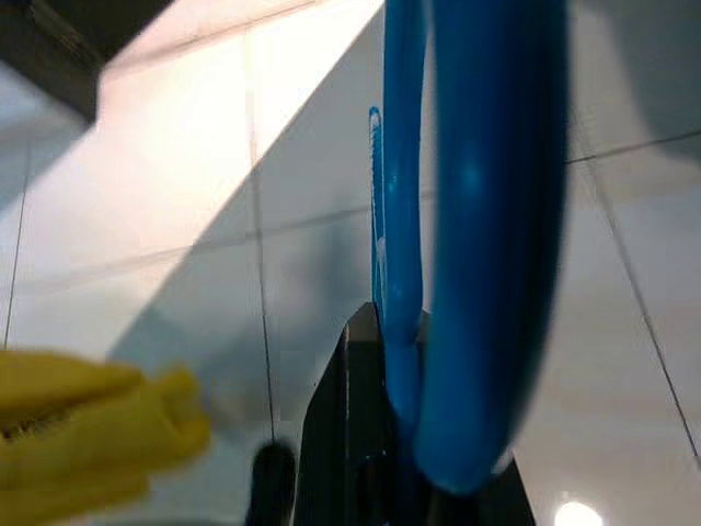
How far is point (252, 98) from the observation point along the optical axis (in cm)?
88.0

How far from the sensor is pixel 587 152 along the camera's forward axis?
2.218ft

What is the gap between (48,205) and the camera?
36.75 inches

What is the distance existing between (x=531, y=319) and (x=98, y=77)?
4.034 feet

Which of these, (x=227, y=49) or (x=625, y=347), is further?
(x=227, y=49)

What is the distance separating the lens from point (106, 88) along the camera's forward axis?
0.989m

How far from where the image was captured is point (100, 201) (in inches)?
35.46

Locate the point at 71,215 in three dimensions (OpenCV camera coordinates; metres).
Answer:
(-0.583, -0.082, 0.910)

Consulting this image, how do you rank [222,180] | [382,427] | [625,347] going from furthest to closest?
1. [222,180]
2. [625,347]
3. [382,427]

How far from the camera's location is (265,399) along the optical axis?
711 mm

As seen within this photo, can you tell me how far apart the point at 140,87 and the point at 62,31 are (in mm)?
187

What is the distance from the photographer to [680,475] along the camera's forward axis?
1.784ft

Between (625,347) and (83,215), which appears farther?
(83,215)

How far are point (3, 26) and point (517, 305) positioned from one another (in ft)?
3.641

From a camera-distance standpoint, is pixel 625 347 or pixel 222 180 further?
pixel 222 180

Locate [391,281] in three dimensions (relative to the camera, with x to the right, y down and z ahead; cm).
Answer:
(0.6, 0.4, 7.1)

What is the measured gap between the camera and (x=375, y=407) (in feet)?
0.227

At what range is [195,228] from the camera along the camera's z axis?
0.831m

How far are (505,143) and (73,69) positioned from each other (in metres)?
1.187

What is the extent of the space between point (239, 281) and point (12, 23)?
26.12 inches

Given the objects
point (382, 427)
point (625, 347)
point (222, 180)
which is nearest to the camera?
point (382, 427)

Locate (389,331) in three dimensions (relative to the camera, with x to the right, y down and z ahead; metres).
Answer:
(0.006, 0.013, 0.073)

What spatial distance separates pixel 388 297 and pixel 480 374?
0.062 ft
